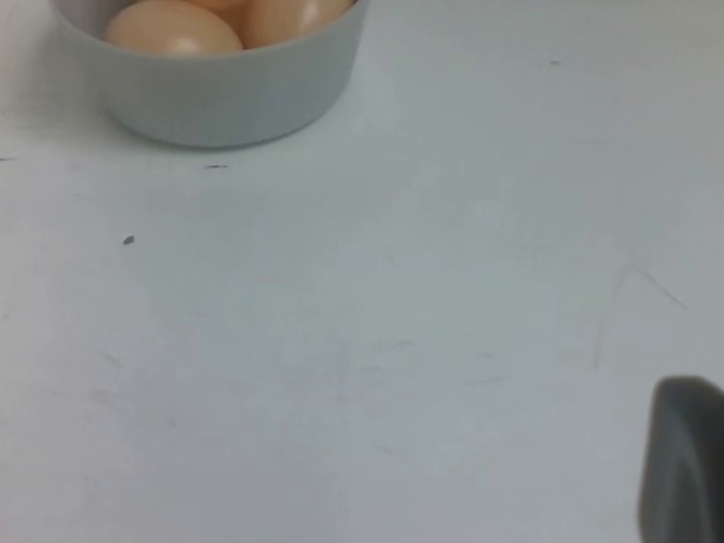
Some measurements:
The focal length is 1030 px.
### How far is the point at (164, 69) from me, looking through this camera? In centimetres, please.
33.7 cm.

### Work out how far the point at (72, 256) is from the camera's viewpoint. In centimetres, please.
33.3 cm.

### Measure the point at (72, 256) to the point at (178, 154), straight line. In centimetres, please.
6.1 cm.

